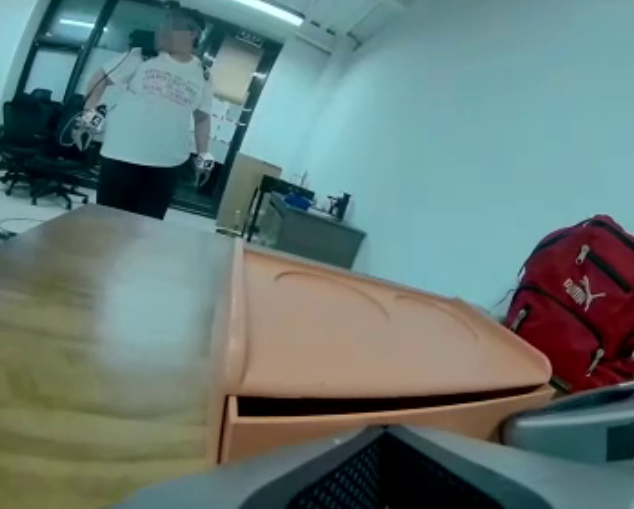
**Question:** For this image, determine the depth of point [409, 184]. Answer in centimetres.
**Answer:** 127.3 cm

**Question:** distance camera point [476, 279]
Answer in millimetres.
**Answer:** 797 mm

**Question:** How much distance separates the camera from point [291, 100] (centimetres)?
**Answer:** 328.6 cm

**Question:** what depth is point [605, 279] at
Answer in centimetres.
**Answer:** 31.0 cm

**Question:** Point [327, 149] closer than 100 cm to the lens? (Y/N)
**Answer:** N

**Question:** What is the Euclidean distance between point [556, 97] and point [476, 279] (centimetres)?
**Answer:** 69.8 cm

